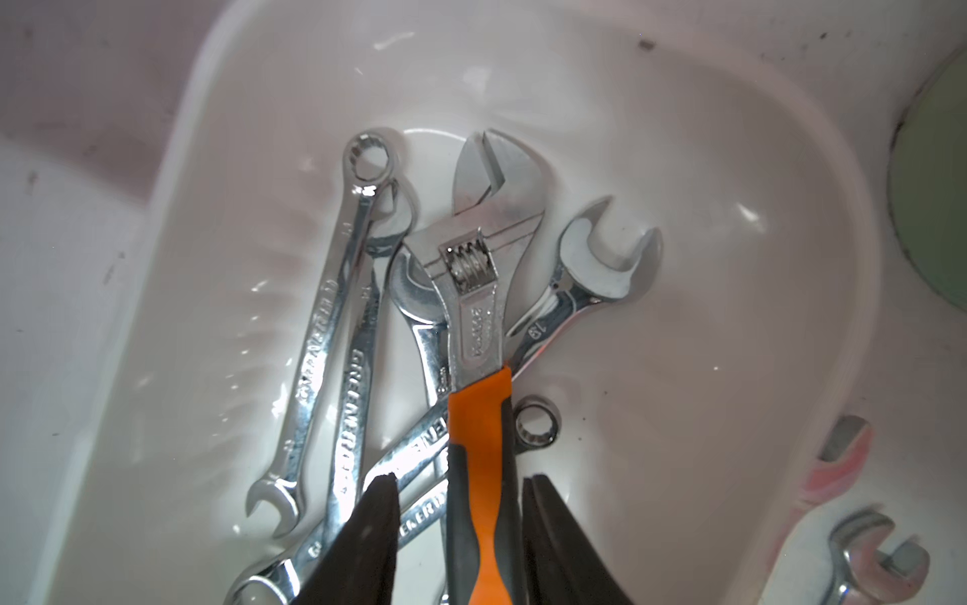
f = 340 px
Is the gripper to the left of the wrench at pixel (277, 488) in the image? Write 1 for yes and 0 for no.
0
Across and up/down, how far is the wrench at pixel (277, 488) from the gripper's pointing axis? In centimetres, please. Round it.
Shift 9 centimetres to the left and 5 centimetres down.
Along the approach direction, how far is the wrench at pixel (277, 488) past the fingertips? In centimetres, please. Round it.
The wrench at pixel (277, 488): 4 centimetres.
